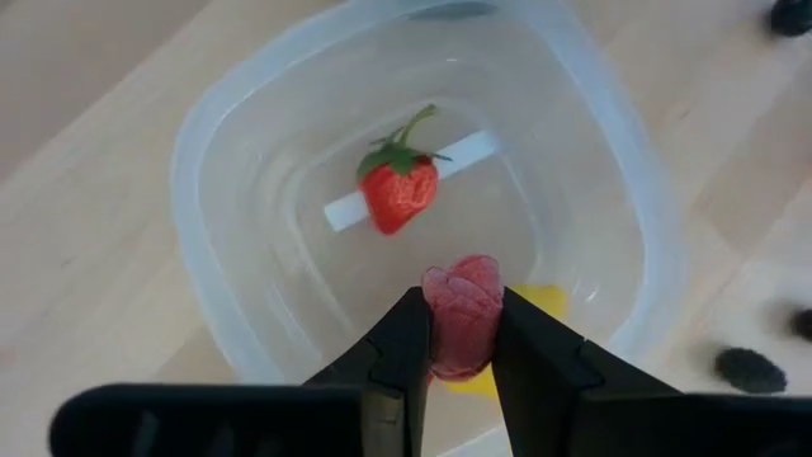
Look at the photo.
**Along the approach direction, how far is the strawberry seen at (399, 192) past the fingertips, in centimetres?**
5.9

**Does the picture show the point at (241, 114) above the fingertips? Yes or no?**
Yes

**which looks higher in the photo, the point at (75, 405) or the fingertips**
The fingertips

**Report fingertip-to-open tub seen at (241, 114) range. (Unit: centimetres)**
13.1

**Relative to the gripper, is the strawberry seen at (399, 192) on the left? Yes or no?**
Yes

